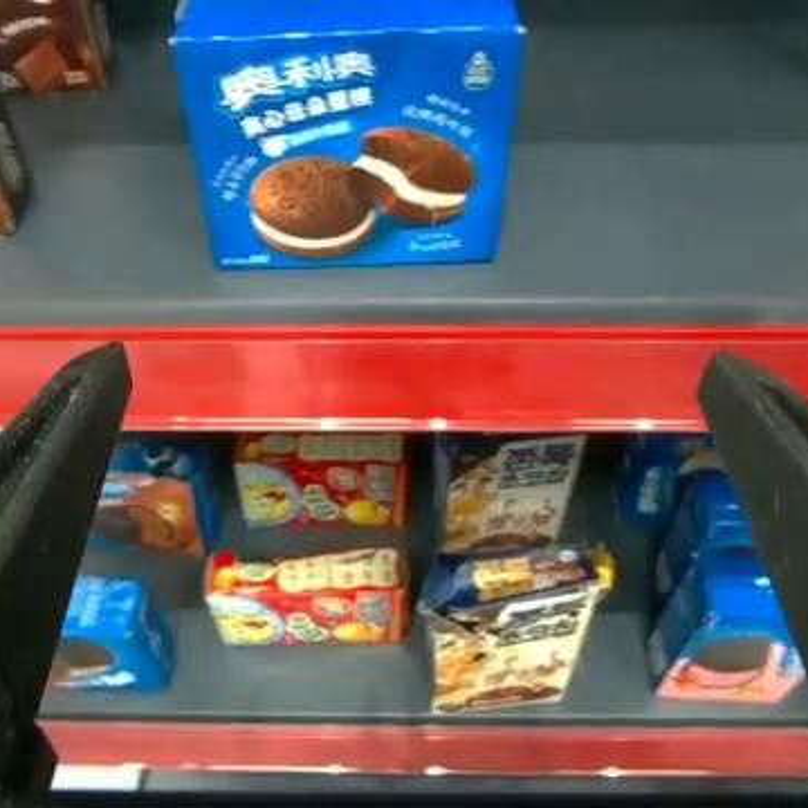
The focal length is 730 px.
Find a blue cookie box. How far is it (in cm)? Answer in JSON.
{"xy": [429, 52], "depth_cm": 21.9}
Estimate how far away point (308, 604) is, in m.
0.526
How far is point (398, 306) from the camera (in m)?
0.254
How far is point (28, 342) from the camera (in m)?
0.257
